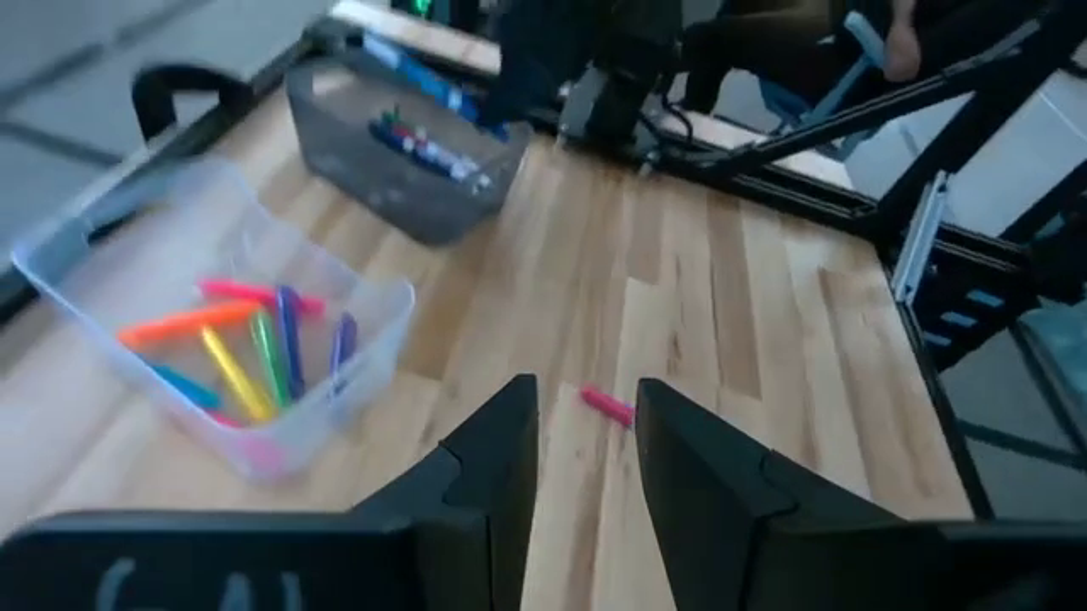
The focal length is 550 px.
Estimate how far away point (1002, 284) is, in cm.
70.5
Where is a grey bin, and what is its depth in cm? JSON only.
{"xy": [345, 82], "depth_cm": 62.2}
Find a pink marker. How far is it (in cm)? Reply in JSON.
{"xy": [216, 287], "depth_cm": 40.2}
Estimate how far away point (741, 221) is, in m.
0.65
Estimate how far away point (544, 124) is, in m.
0.66
